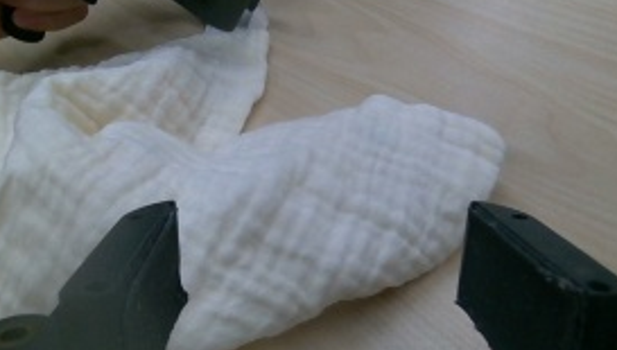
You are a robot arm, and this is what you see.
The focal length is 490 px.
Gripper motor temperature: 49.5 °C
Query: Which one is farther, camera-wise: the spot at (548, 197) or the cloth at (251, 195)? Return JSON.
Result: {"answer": "spot at (548, 197)"}
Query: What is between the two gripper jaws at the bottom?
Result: A crinkled cloth
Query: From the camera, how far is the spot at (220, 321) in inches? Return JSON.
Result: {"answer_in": 5.2}
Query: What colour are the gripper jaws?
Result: Black or dark grey
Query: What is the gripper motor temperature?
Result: The gripper motor temperature is 49.5 °C.
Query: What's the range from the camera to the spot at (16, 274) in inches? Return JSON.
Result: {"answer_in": 5.2}
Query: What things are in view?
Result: A white cloth on a light wood-look surface, two dark gripper jaws, and part of a hand and a dark object at the top.
